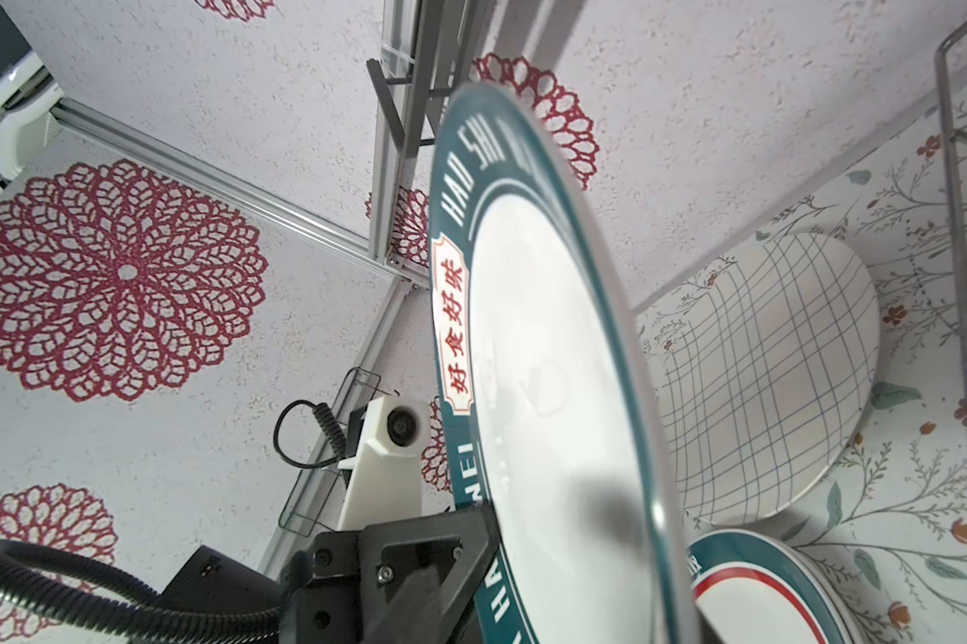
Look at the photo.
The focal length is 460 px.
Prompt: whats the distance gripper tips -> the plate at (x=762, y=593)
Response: The distance from the fingertips to the plate at (x=762, y=593) is 0.299 m.

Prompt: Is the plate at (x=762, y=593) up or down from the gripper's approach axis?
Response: In the gripper's frame, the vertical direction toward the plate at (x=762, y=593) is down.

